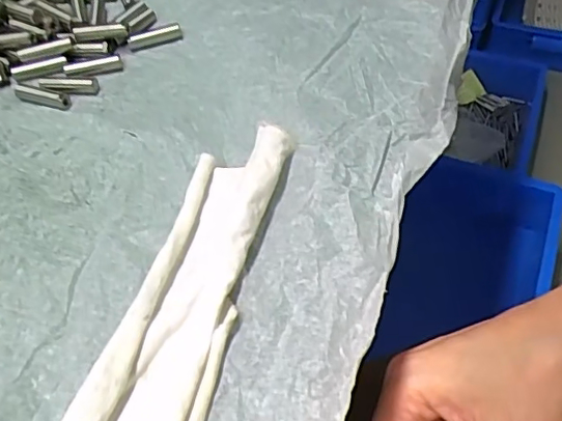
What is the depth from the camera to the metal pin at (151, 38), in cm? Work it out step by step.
Opposite edges: (127, 44), (182, 29)
Actual span across the line of sight ≈ 2.9 cm
Span in the image = √((182 − 127)² + (44 − 29)²) = 57 px
Focal length ≈ 580 px
Depth = focal length × actual span ÷ span in the image = 580 × 2.9 ÷ 57 = 29.5 cm
